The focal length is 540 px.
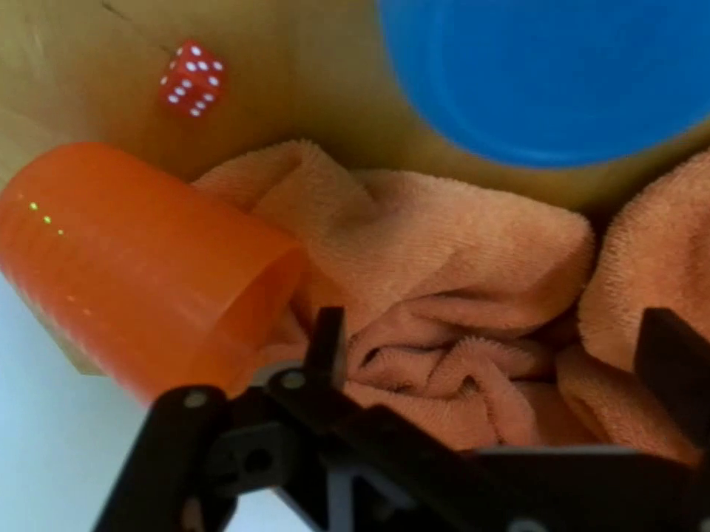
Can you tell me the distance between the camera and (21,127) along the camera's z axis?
20.4 centimetres

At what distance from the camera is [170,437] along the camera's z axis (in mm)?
97

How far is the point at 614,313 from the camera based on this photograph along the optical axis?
0.200m

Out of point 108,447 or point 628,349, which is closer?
point 628,349

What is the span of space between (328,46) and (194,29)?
4.0 cm

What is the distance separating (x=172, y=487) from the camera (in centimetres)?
8.6

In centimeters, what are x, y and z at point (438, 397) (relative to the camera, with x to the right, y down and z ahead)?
(3.7, 5.9, 23.9)

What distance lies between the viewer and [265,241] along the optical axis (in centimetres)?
17.4

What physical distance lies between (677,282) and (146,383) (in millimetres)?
191

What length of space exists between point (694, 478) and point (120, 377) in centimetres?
15.3

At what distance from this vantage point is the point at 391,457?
84 millimetres

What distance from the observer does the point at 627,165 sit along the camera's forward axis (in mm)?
206

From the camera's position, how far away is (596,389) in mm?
230

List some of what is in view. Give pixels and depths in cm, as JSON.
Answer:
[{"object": "red die", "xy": [191, 77], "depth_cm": 16.4}]

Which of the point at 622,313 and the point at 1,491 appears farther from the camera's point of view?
the point at 1,491

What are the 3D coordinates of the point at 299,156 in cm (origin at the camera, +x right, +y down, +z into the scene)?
(-1.9, -3.9, 19.3)

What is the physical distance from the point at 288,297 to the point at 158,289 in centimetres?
7.4

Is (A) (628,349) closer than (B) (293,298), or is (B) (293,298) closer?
(A) (628,349)
